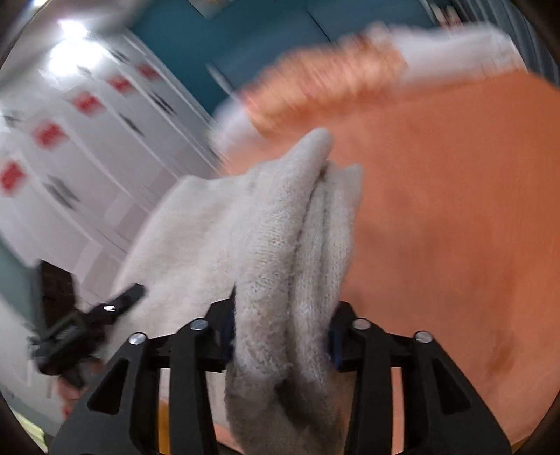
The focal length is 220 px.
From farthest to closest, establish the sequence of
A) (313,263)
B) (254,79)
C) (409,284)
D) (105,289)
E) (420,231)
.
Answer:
(254,79), (105,289), (420,231), (409,284), (313,263)

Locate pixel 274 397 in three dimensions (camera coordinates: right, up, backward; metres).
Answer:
(-0.002, -0.072, -0.068)

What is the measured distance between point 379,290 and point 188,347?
26.1 centimetres

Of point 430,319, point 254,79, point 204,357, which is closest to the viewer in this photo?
point 204,357

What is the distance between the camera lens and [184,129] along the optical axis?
1.631 meters

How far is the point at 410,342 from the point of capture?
6.6cm

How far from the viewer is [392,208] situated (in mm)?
329

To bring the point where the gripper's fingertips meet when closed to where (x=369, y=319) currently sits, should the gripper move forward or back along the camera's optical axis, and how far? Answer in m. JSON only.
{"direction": "forward", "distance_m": 0.110}

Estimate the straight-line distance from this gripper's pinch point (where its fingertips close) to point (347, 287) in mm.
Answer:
195

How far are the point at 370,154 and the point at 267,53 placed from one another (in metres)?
1.495

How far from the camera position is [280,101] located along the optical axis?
2.710 ft

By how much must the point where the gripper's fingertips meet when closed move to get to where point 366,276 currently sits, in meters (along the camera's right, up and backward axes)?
(0.123, -0.038, -0.155)

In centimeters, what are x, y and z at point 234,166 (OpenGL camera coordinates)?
(-21.1, 27.0, -95.4)

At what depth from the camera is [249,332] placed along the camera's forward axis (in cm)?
7.4

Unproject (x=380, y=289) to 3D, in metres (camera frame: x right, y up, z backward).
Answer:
(0.136, -0.088, -0.257)

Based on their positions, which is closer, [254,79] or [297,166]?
[297,166]

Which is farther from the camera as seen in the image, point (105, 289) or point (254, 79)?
point (254, 79)

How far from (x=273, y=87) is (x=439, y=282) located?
94.5 centimetres

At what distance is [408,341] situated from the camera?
0.067m

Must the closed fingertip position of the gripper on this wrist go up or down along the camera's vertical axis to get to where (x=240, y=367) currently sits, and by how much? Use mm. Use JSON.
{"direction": "down", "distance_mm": 18}

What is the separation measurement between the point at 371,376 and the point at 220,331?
0.189ft

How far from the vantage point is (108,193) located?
968 mm

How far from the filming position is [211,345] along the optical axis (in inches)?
2.76

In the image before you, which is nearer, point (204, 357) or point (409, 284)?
point (204, 357)

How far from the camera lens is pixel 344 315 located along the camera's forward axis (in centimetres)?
8.5

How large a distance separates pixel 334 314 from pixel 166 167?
1.658 m

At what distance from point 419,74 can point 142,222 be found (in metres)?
1.616
